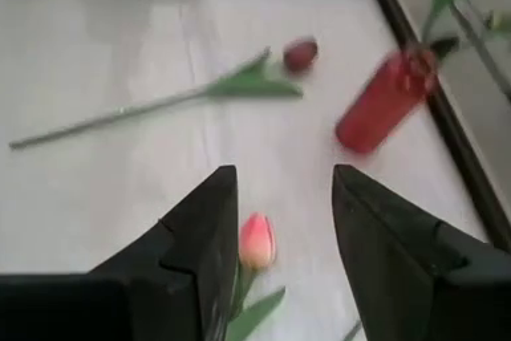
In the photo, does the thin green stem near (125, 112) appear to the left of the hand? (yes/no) Yes.
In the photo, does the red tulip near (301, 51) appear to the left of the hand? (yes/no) No.
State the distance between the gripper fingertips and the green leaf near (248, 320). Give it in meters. The fingertips are 0.256 m from the green leaf near (248, 320).
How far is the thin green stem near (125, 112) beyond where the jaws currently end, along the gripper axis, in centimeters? Around 30.3 cm to go.
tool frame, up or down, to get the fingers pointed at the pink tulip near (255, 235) To aim directly at the pink tulip near (255, 235), the end effector must shift, in its own frame, down.
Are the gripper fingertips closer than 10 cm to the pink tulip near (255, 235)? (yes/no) No.
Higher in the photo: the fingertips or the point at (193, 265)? The fingertips are higher in the photo.
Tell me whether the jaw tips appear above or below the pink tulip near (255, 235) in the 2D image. The jaw tips appear above the pink tulip near (255, 235) in the 2D image.
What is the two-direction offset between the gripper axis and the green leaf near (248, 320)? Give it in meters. To center the green leaf near (248, 320) on the tool axis, the gripper moves 0.008 m left and 0.205 m down.
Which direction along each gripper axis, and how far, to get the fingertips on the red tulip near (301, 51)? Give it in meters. Measured from the fingertips in the gripper's frame, the red tulip near (301, 51) lies 0.055 m right, 0.052 m down and 0.392 m forward.
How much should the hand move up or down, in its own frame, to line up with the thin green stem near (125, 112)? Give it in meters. The gripper's vertical error to the thin green stem near (125, 112), expressed in its own frame, is 0.093 m down.
